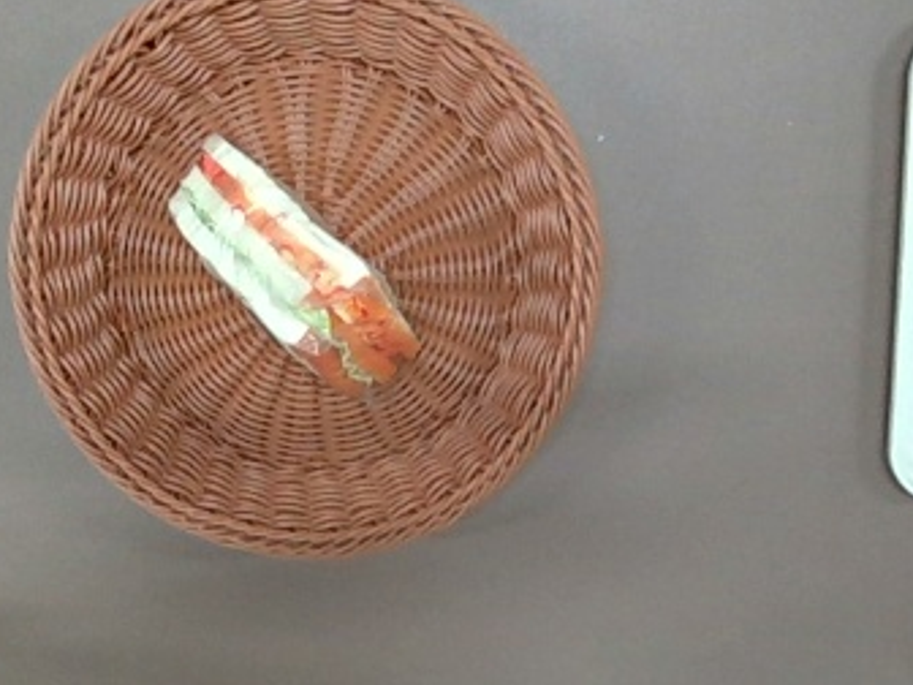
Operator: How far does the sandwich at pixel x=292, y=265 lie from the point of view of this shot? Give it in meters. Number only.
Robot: 0.47
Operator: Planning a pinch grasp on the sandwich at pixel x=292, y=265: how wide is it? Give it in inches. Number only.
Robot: 2
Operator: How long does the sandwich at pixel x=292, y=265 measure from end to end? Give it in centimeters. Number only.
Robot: 15
